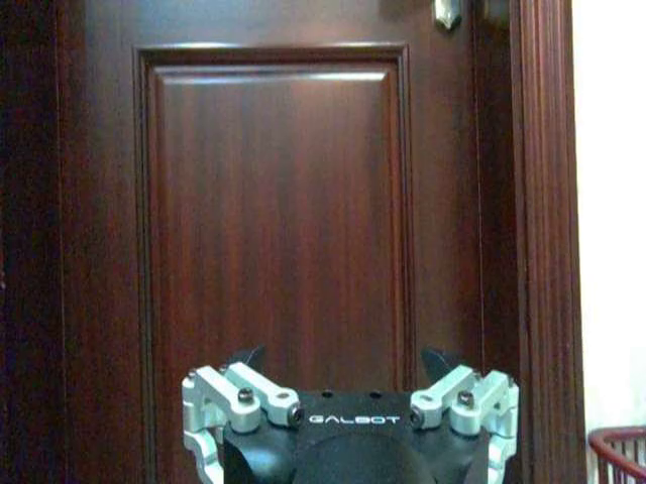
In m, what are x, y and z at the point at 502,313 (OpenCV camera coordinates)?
(0.265, 0.077, 0.496)

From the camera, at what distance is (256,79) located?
0.55 m

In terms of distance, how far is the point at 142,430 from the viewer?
0.53m

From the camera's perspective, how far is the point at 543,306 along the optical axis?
1.460 feet

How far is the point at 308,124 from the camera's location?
555mm

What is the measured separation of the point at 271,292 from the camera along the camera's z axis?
0.55 m

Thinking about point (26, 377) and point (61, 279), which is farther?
point (61, 279)

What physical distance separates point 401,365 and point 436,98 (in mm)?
350

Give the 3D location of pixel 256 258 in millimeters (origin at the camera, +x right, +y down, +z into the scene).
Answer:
(-117, 16, 545)

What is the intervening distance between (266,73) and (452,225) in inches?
14.59

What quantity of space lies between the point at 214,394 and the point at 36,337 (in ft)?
1.60

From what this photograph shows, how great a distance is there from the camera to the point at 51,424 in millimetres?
489

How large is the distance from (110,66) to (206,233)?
0.837 feet

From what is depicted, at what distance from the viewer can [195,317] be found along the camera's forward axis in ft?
1.76

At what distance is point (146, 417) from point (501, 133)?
651 millimetres

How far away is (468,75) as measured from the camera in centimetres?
56.8

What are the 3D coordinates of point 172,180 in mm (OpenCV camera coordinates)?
(-254, -80, 536)

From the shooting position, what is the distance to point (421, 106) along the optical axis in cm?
56.6

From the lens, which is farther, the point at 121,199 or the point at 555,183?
the point at 121,199

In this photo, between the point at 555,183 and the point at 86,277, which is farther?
the point at 86,277

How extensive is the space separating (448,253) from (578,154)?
0.694 ft
